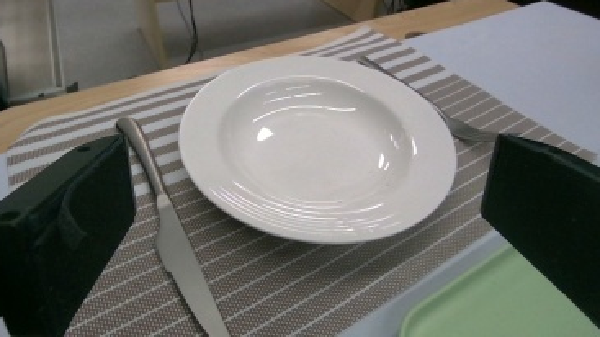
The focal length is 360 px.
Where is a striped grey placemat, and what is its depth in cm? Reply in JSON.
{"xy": [291, 288], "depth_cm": 21.8}
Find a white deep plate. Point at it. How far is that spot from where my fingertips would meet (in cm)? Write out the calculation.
Where the fingertips would meet: pixel (302, 161), depth ≈ 11.2 cm
White deep plate: pixel (316, 144), depth ≈ 30.4 cm
Ahead = object depth − fingertip depth = 30.4 − 11.2 = 19.2 cm
Right of the fingertips ≈ 3.1 cm
Down from the fingertips ≈ -0.2 cm
Straight-line distance = √(ahead² + right² + down²) = √(19.2² + 3.1² + (-0.2)²) = 19.4 cm
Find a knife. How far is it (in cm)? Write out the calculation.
Location: (177, 252)
Edges: (157, 233), (181, 223)
Apparent size = √((181 − 157)² + (233 − 223)²) = 26 px
Actual size ≈ 1.7 cm
Depth = focal length × actual size ÷ apparent size = 360 × 1.7 ÷ 26 = 23.5 cm
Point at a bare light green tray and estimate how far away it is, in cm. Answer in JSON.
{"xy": [502, 300], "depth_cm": 21.3}
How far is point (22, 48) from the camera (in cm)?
182.1
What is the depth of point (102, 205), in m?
0.075
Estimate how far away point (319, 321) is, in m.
0.204
